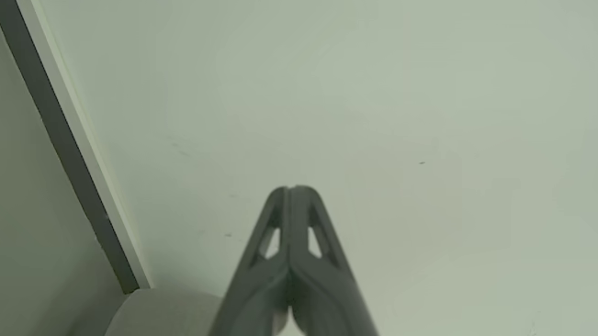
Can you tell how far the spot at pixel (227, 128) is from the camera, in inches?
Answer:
About 26.4in.
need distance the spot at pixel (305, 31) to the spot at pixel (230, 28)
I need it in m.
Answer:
About 0.101m.
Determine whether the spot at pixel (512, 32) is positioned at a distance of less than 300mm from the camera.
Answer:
No.
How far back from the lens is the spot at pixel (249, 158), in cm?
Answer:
About 69.7cm.
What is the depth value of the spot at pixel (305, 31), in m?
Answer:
About 0.596m.
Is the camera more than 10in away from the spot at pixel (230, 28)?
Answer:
Yes.
